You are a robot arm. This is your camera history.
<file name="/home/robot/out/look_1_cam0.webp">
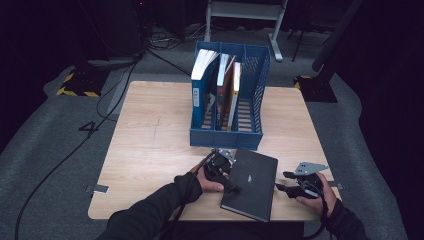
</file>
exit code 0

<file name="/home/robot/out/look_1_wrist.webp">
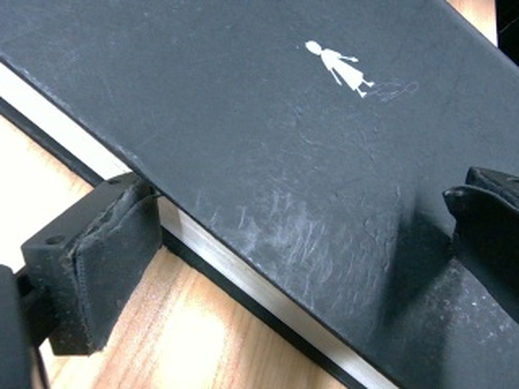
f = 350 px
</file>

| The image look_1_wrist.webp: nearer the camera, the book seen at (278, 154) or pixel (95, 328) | pixel (95, 328) |
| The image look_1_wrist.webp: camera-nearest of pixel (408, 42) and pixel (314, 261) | pixel (314, 261) |
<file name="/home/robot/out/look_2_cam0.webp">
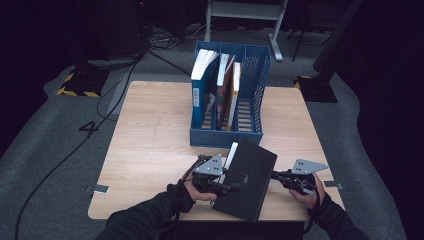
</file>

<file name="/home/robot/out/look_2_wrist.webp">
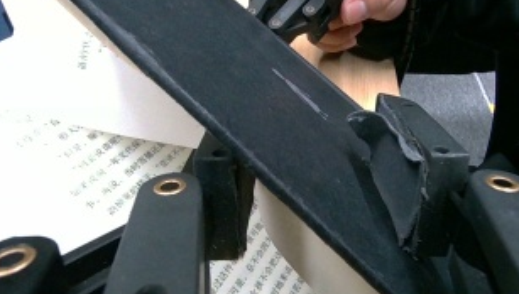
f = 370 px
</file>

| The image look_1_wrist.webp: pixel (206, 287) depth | 4.2 inches |
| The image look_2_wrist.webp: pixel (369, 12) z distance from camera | 9.6 inches |
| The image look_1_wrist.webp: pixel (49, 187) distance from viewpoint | 4.1 inches |
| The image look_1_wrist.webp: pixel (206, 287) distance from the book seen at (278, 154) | 1.9 inches |
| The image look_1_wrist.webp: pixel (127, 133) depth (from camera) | 2.9 inches |
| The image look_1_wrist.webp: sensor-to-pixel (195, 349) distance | 3.9 inches |
